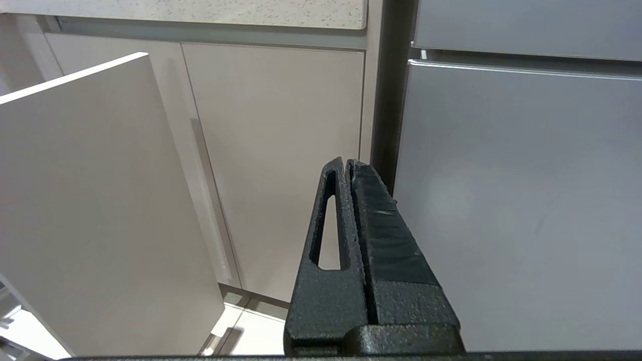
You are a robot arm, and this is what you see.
the spot at pixel <225, 198> observed depth:
72.1 cm
the spot at pixel <437, 106> compared to the spot at pixel <122, 195>, nearer:
The spot at pixel <437, 106>
camera range to the spot at pixel <575, 57>:
32.2 cm
